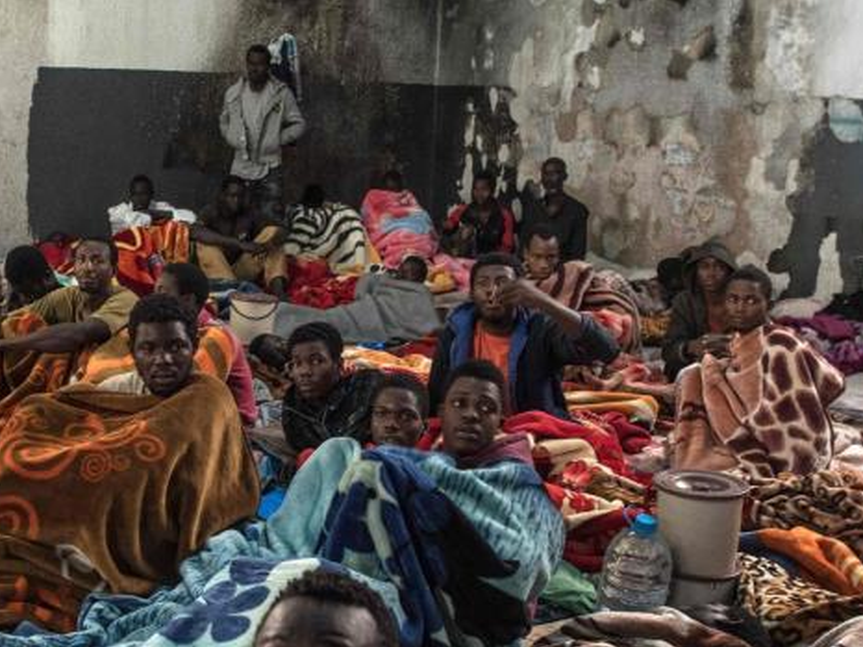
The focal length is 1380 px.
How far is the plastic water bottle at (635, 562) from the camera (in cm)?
344.9
